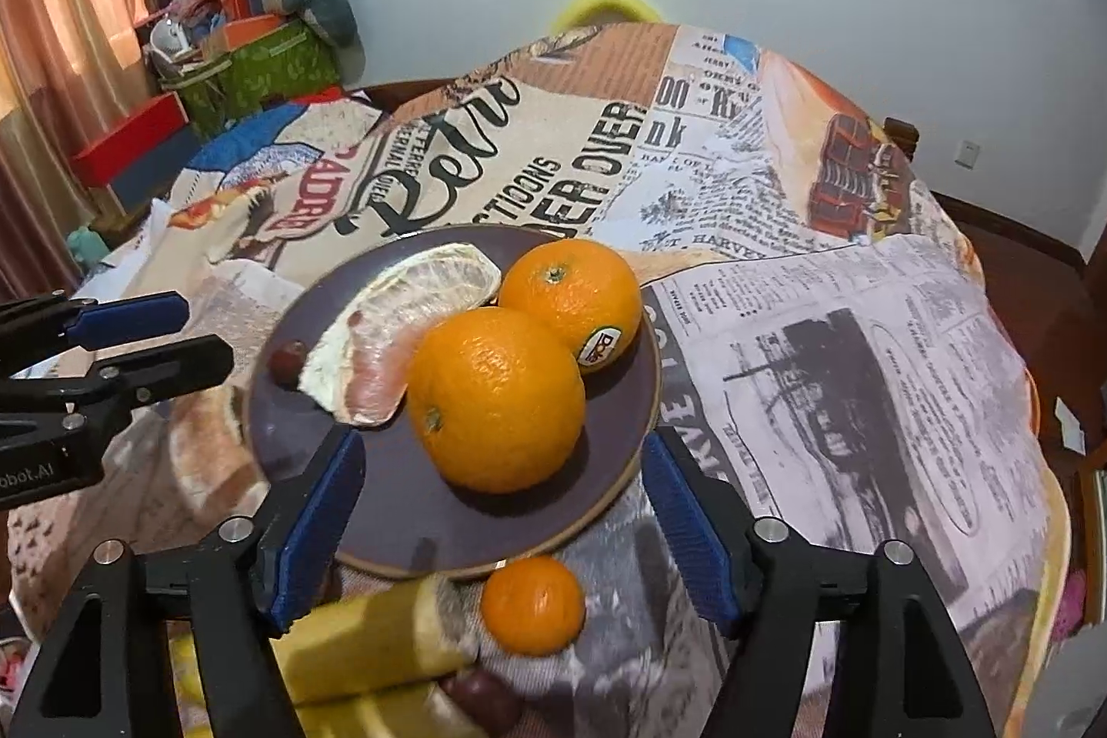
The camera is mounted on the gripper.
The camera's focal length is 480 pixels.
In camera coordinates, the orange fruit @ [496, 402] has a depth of 14.4 centimetres.
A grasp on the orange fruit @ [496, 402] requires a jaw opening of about 6.0 centimetres.
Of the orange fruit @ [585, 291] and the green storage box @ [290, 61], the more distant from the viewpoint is the green storage box.
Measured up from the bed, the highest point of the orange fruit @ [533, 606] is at 2.4 centimetres.
